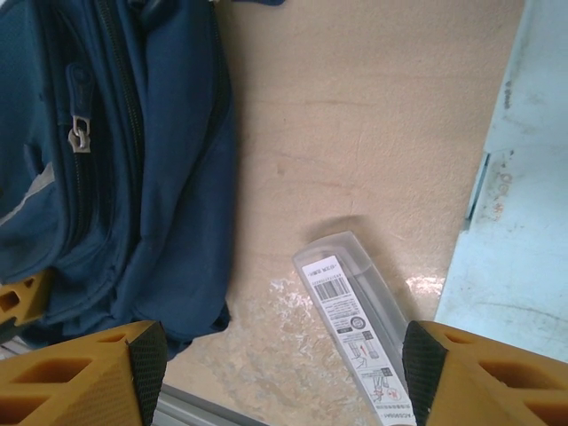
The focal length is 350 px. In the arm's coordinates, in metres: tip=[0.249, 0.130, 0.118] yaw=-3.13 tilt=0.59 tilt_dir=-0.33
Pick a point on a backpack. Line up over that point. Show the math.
Backpack: pixel (119, 144)
Going straight down, the gripper lands at: (396, 227)
Error right in the picture ≈ -0.125 m
Error up in the picture ≈ 0.042 m
Picture right, in the arm's axes = (cos(yaw), sin(yaw)) = (cos(-3.13), sin(-3.13)) = (-1.000, -0.012)
Picture up, in the arm's axes = (-sin(yaw), cos(yaw)) = (0.012, -1.000)
Move = error right · picture right + error up · picture up = -0.125 · (-1.000, -0.012) + 0.042 · (0.012, -1.000) = (0.126, -0.041) m
Target = tip + move = (0.249, 0.130) + (0.126, -0.041) = (0.375, 0.089) m
Distance to move = √(0.126² + (-0.041)²) = 0.133 m
Lined up before moving (within 0.02 m)? 0.133 ≥ 0.02, so no
